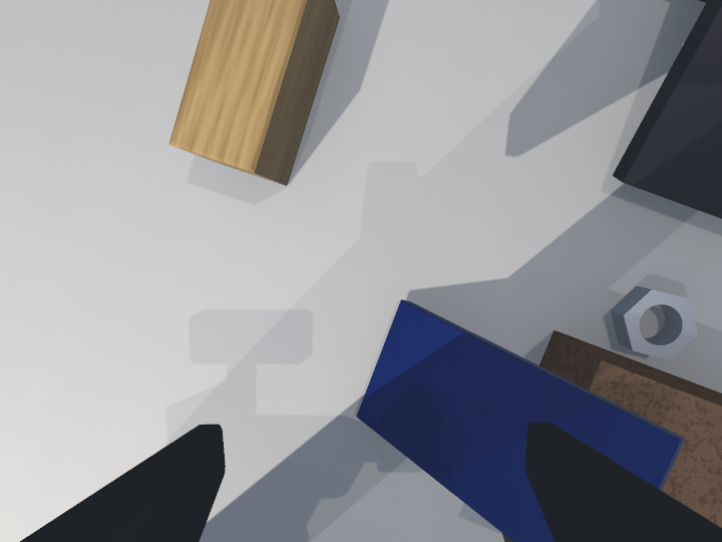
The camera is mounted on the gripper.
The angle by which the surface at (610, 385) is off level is 0°.
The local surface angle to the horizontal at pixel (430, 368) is 40°.
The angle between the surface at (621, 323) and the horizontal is 89°.
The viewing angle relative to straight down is 7°.
